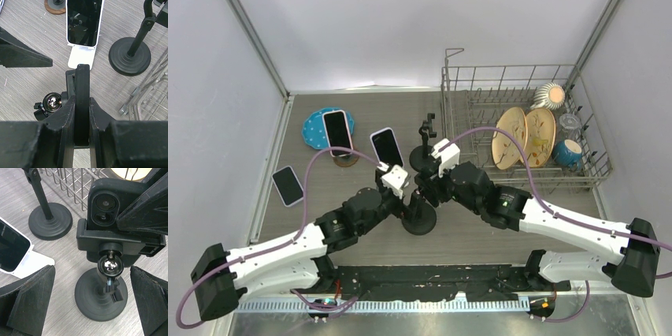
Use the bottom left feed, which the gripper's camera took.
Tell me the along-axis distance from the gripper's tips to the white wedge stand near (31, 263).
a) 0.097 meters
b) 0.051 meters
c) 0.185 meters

a

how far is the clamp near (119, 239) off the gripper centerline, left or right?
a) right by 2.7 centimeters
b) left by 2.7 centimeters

a

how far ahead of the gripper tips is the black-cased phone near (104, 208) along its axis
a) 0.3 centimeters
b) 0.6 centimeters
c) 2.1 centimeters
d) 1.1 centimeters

c

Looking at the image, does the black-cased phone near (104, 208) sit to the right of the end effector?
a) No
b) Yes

b

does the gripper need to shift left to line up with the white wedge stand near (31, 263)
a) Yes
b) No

a

